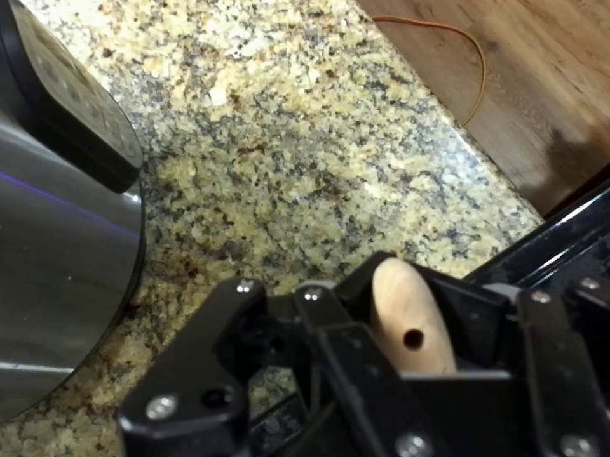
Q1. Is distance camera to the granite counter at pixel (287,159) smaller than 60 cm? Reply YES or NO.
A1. YES

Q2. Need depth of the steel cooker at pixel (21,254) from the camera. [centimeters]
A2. 19.5 cm

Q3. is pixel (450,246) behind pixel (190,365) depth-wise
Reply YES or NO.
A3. YES

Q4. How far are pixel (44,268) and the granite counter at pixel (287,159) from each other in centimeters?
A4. 17.5 cm

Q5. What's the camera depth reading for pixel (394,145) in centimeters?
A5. 32.7 cm

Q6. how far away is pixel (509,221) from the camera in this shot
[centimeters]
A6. 30.3 cm

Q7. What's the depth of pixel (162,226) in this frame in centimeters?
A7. 33.1 cm

